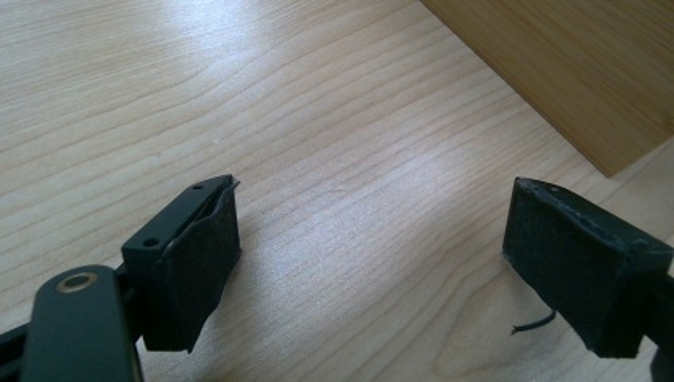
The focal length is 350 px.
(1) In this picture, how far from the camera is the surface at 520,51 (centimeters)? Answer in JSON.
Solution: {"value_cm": 12.8}
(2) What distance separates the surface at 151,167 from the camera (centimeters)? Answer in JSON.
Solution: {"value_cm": 11.6}
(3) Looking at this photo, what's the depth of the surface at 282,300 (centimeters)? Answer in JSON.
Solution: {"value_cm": 9.9}
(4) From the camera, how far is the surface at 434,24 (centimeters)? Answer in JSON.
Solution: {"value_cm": 15.3}
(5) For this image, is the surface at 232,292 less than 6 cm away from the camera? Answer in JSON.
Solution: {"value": false}
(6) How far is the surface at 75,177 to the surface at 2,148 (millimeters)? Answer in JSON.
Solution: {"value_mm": 29}
